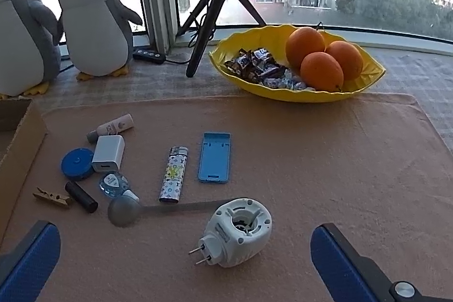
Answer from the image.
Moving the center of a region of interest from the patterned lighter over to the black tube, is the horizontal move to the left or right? left
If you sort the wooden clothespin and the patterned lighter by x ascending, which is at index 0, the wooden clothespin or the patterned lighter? the wooden clothespin
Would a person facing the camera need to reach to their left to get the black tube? no
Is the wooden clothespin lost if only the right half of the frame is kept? yes
